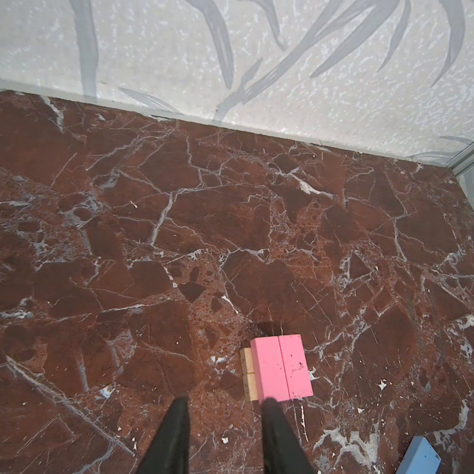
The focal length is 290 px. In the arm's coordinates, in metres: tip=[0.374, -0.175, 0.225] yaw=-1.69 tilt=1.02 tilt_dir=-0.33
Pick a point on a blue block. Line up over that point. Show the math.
Blue block: at (415, 473)
Going straight down, the gripper lands at: (154, 427)
Gap right in the image ~ 0.287 m
Gap up in the image ~ -0.045 m
Image right, in the arm's axes = (cos(yaw), sin(yaw)) = (cos(-1.69), sin(-1.69)) = (-0.119, -0.993)
Image up, in the arm's axes = (-sin(yaw), cos(yaw)) = (0.993, -0.119)
Move = gap right * image right + gap up * image up = 0.287 * (-0.119, -0.993) + (-0.045) * (0.993, -0.119) = (-0.079, -0.280) m
Goal = tip + move = (0.374, -0.175) + (-0.079, -0.280) = (0.295, -0.455) m
Length of the move = sqrt((-0.079)**2 + (-0.280)**2) = 0.291 m
Lined up already (within 0.02 m)? 0.291 >= 0.02, so no
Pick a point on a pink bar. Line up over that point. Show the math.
Pink bar: at (300, 389)
Going straight down, the gripper lands at: (154, 427)
Gap right in the image ~ 0.142 m
Gap up in the image ~ 0.031 m
Image right, in the arm's axes = (cos(yaw), sin(yaw)) = (cos(-1.69), sin(-1.69)) = (-0.119, -0.993)
Image up, in the arm's axes = (-sin(yaw), cos(yaw)) = (0.993, -0.119)
Move = gap right * image right + gap up * image up = 0.142 * (-0.119, -0.993) + 0.031 * (0.993, -0.119) = (0.014, -0.145) m
Goal = tip + move = (0.374, -0.175) + (0.014, -0.145) = (0.388, -0.320) m
Length of the move = sqrt(0.014**2 + (-0.145)**2) = 0.146 m
Lined up already (within 0.02 m)? 0.146 >= 0.02, so no
